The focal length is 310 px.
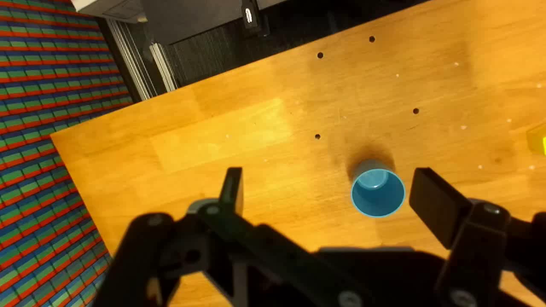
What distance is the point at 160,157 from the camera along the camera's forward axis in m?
0.645

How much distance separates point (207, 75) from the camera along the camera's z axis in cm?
132.3

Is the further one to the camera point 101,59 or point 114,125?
point 101,59

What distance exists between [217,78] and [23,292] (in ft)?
1.916

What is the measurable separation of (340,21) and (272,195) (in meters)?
0.839

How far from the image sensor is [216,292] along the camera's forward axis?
0.712m

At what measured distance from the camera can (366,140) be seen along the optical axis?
1.814 ft

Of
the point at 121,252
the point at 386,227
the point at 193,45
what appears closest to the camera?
the point at 121,252

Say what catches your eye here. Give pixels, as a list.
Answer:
- yellow block (537, 139)

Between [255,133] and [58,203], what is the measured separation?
0.545 metres

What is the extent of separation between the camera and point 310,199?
1.984 ft

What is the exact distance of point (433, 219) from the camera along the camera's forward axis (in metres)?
0.140

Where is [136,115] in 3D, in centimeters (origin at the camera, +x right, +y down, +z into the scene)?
(-27.9, -8.0, 63.1)

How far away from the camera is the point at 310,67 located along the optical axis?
0.537 meters

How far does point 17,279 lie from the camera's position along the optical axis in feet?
2.067

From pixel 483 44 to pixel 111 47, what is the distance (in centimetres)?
121.5

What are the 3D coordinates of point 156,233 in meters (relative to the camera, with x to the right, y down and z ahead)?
(-0.037, 0.025, 0.099)

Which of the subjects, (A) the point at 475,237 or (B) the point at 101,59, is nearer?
(A) the point at 475,237
